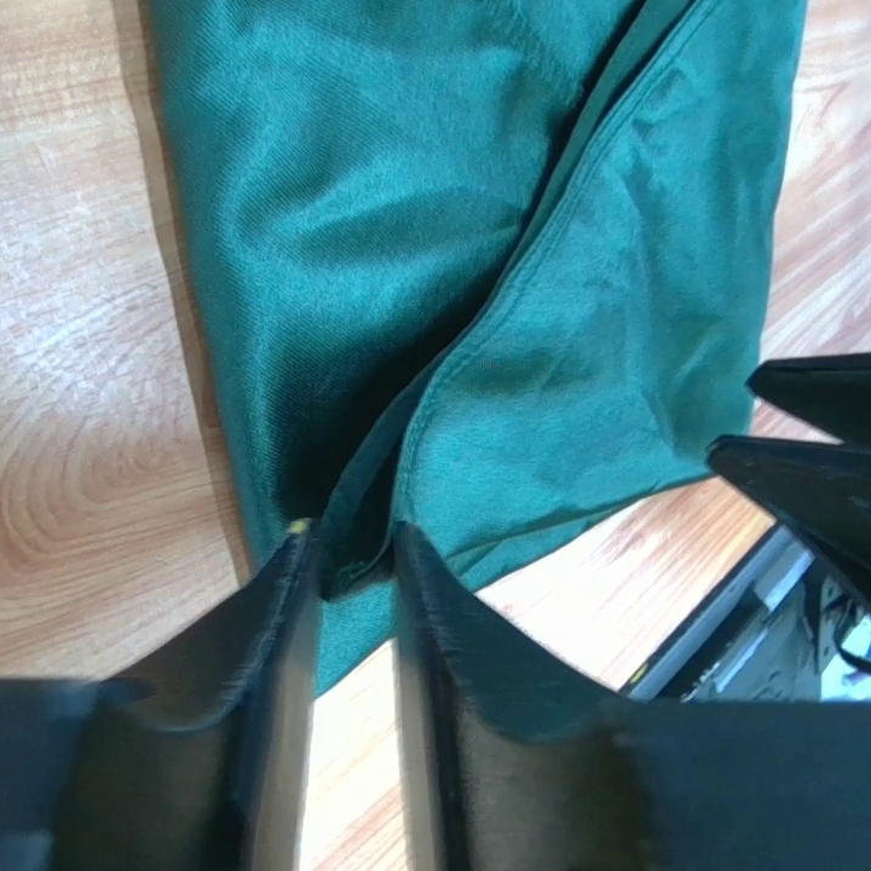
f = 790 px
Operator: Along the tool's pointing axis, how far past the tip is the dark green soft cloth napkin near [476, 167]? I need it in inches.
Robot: about 3.6 inches
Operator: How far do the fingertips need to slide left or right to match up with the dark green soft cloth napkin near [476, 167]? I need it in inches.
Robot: right: 1.1 inches
